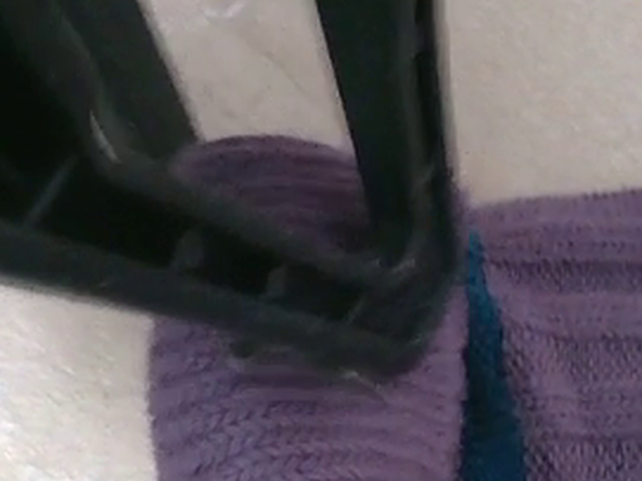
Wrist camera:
Of the spot at 640,467 and the spot at 460,62, the camera is farther from the spot at 460,62.
The z-distance from the camera to the spot at 510,181 is 14 cm.
The nearer to the camera, of the spot at 74,214 and the spot at 150,65, is the spot at 74,214.
The distance between the lens and the spot at 631,202 is 14 cm.
The direct distance between the spot at 574,349 and the spot at 510,181 works out to 3 cm.
